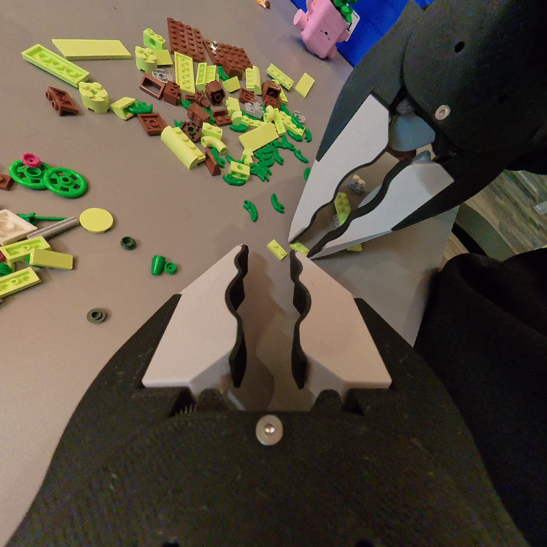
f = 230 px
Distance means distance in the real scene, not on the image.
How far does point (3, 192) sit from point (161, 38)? Straight line: 0.186 metres.
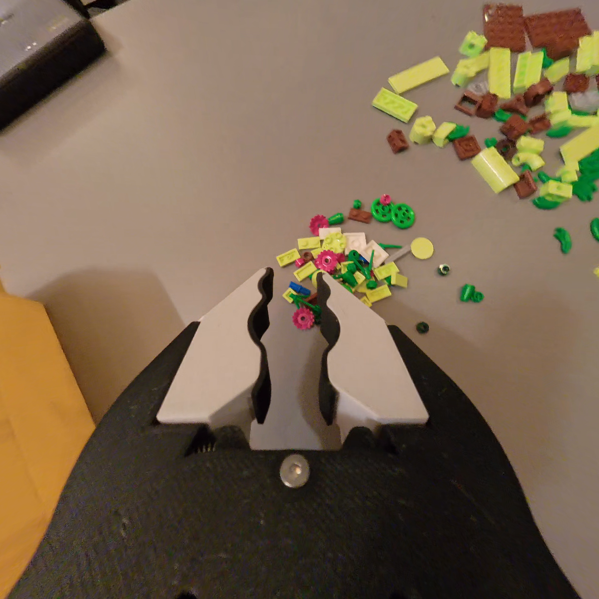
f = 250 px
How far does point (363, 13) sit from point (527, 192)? Straight line: 0.214 metres.
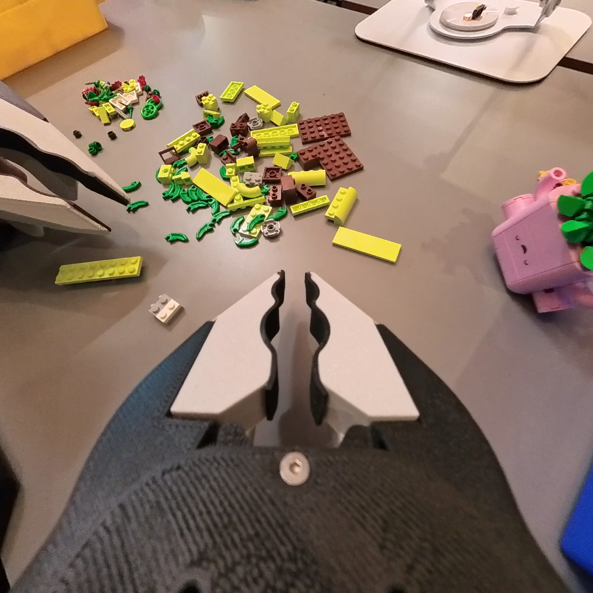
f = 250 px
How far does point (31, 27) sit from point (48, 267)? Straight line: 0.396 metres.
